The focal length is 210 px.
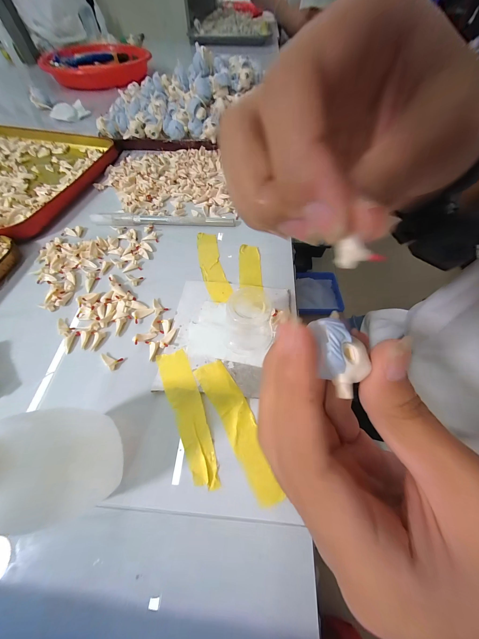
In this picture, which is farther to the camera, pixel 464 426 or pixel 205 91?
pixel 205 91

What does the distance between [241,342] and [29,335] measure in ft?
0.544

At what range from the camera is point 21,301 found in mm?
177

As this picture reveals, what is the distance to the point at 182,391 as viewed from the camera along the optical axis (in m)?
0.138

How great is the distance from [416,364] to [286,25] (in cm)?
140.0

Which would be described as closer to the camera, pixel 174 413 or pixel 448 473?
pixel 448 473

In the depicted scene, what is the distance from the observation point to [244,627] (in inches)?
3.61

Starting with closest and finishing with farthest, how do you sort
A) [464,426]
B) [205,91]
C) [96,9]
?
1. [464,426]
2. [205,91]
3. [96,9]

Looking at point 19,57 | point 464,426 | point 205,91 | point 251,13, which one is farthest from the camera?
point 251,13

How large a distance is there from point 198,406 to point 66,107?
52.7 cm

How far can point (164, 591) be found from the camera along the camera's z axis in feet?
0.320

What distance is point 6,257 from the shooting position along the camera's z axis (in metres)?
0.188

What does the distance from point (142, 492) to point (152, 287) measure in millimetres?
142

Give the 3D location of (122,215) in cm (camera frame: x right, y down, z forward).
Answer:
(-12.1, -10.8, 22.0)

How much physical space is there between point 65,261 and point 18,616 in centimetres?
21.5

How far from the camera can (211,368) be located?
0.478 feet

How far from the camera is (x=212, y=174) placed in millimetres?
271

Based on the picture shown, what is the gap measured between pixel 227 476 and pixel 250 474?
0.042ft

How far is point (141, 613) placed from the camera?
9.2cm

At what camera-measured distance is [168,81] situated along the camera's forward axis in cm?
32.3

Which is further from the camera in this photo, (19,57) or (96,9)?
(96,9)

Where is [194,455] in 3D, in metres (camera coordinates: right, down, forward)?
(-0.026, 0.080, 0.124)

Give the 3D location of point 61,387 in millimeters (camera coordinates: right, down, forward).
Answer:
(-120, 46, 143)
